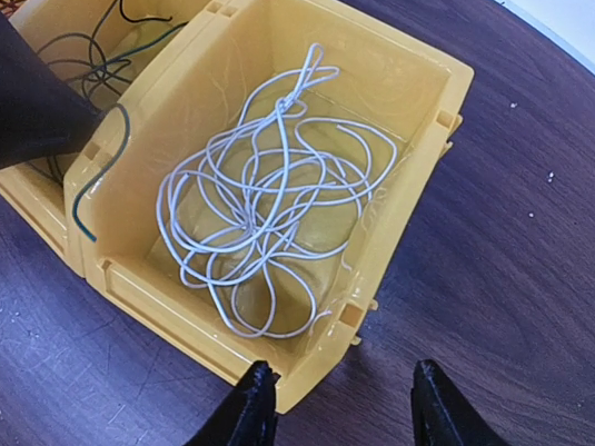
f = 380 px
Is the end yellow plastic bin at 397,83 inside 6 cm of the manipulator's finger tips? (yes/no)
No
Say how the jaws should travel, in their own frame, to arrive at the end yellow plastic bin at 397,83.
2.9 cm right; 5.6 cm up; 13.1 cm forward
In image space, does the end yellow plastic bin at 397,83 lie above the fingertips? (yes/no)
Yes
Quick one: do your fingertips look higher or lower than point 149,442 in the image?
Higher
